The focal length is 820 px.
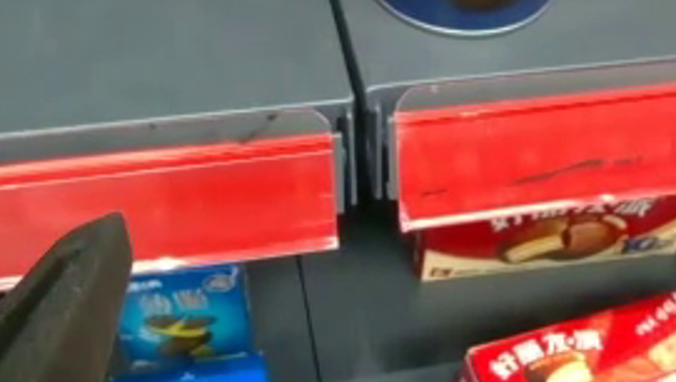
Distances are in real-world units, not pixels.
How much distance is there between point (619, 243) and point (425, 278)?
182 mm

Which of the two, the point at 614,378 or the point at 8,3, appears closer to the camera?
the point at 8,3

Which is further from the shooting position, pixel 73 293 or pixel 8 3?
pixel 8 3

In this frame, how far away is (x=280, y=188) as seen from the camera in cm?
28.4

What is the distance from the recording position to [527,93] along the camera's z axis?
295mm

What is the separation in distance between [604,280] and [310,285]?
0.873 ft

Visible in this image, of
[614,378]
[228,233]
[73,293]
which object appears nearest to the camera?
[73,293]

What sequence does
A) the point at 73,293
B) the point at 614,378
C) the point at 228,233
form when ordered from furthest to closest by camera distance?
the point at 614,378 → the point at 228,233 → the point at 73,293

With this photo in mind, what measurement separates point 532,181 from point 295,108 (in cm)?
9.7

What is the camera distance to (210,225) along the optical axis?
285mm

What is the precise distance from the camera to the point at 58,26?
0.957ft

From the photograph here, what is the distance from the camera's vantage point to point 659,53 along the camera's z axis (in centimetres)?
29.3

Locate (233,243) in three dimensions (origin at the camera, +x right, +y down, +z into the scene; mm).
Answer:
(-36, 19, 291)

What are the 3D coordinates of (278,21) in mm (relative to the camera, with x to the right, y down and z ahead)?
(-21, -60, 300)

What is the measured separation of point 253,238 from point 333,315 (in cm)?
42.0

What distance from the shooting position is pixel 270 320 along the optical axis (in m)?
0.697

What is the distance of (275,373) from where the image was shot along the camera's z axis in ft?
2.189

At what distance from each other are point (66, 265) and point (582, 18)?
0.816 ft

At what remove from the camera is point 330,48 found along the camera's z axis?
0.964 feet

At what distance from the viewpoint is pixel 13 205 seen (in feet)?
0.871

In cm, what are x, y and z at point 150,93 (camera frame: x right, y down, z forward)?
(-6.1, -3.1, 27.6)

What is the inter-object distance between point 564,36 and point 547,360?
31.4 centimetres
